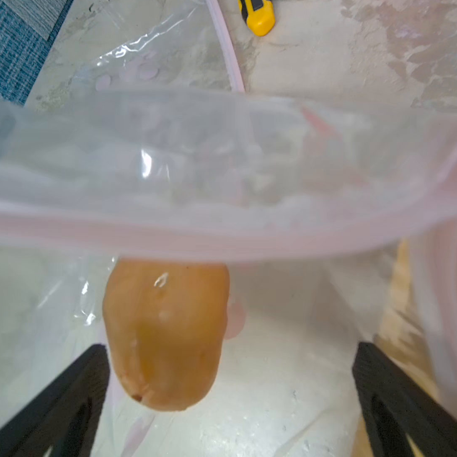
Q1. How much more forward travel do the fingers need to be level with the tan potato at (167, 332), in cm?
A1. 2.1 centimeters more.

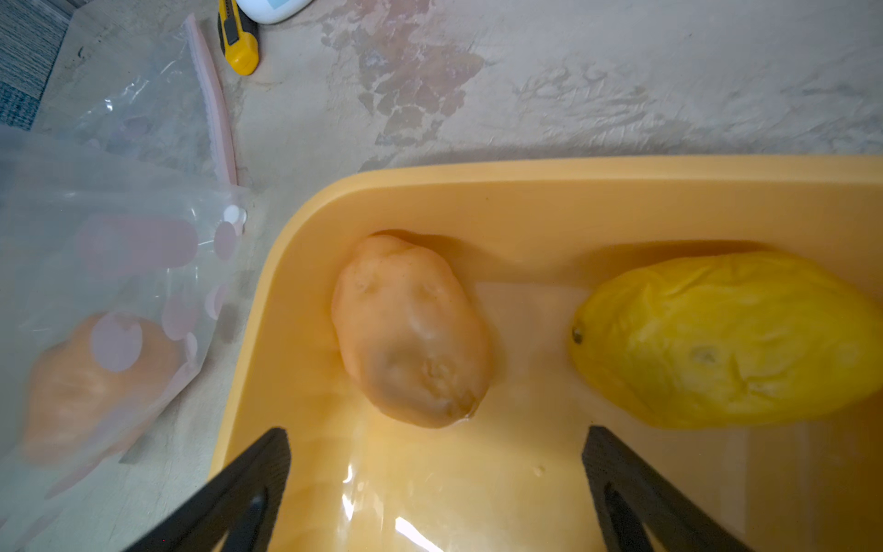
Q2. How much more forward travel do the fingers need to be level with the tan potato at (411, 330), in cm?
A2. 4.6 centimeters more.

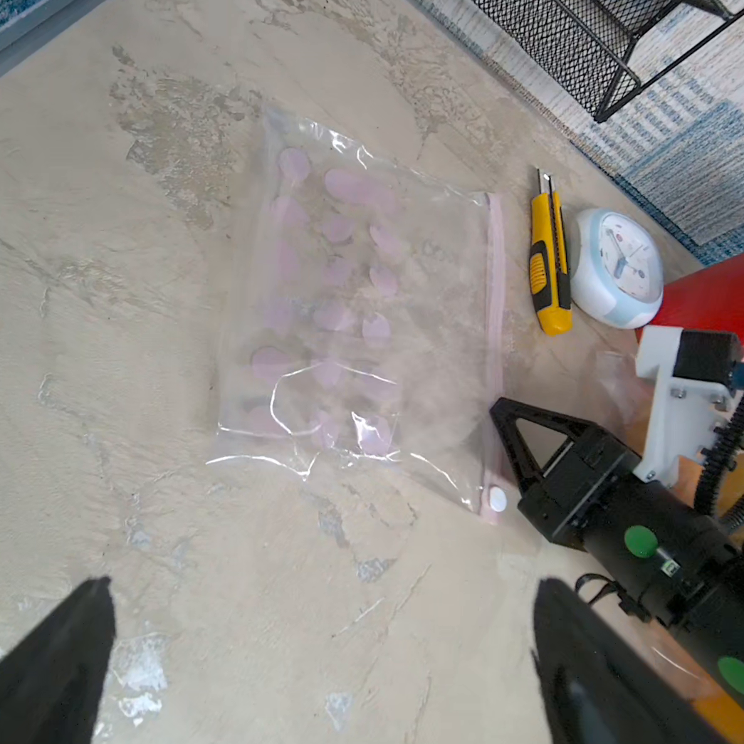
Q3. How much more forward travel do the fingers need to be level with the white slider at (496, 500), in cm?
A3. 19.9 centimeters more.

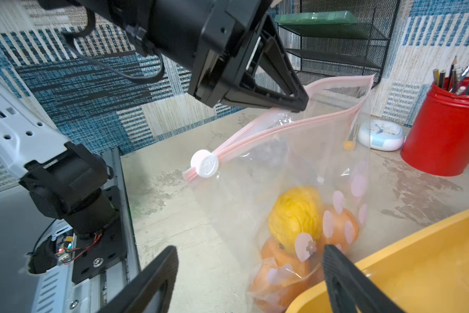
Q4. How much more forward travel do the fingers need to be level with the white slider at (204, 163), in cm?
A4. 5.1 centimeters more.

